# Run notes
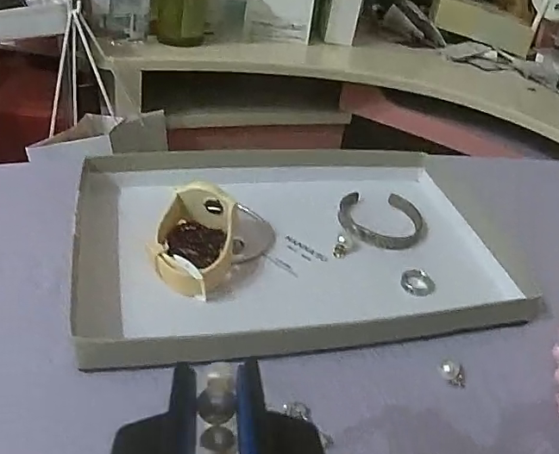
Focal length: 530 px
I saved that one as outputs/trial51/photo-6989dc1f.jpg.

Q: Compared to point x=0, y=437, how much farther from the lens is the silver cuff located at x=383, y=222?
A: 0.197 m.
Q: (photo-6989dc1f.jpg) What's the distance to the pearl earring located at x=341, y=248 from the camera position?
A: 0.374 m.
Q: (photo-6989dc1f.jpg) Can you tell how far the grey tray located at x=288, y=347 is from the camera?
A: 0.285 m.
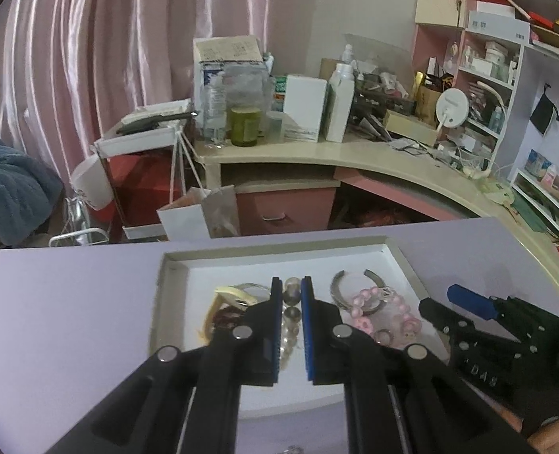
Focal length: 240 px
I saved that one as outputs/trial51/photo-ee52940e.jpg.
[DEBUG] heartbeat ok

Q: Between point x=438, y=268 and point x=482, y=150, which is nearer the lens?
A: Point x=438, y=268.
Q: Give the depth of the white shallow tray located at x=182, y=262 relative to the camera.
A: 0.279 m.
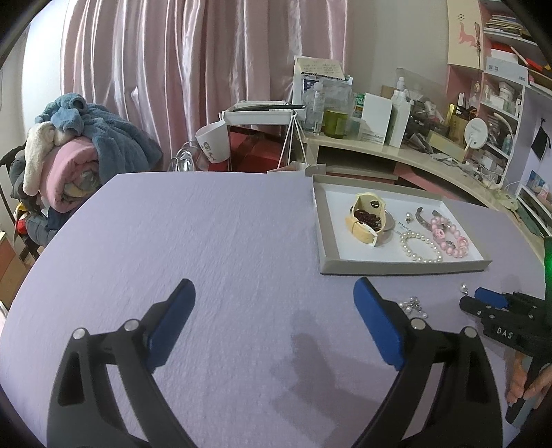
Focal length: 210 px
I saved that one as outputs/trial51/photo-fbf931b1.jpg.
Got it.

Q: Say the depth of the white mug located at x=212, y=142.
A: 0.543 m.
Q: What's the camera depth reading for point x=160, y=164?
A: 0.991 m.
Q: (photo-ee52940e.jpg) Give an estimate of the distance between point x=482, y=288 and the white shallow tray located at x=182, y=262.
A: 0.442 m.
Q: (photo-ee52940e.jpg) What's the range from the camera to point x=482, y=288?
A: 0.276 m.
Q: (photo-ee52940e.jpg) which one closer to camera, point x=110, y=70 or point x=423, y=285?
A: Point x=423, y=285.
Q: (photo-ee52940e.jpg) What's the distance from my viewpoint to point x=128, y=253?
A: 0.295 m.
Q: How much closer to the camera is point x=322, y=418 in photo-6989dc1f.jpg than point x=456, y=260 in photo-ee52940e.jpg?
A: 0.060 m.
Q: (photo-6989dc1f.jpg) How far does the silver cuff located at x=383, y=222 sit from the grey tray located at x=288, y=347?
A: 0.167 m.
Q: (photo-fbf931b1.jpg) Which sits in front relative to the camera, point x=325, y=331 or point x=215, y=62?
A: Point x=325, y=331.
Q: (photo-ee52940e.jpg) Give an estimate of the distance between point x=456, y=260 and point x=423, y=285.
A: 0.131 m.
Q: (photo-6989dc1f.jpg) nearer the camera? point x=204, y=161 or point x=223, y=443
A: Point x=223, y=443.
